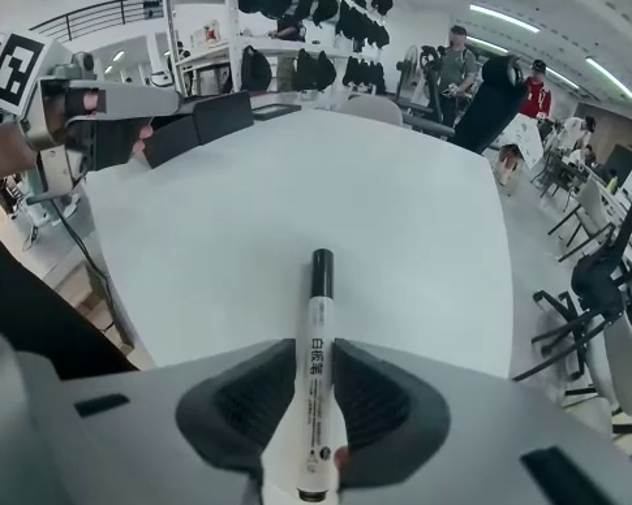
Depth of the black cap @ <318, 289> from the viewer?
0.128 m or so.
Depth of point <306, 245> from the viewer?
0.164 m or so.
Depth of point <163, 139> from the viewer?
0.256 m or so.
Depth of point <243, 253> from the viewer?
0.156 m or so.
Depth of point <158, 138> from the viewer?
0.247 m or so.
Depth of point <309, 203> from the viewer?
0.201 m or so.
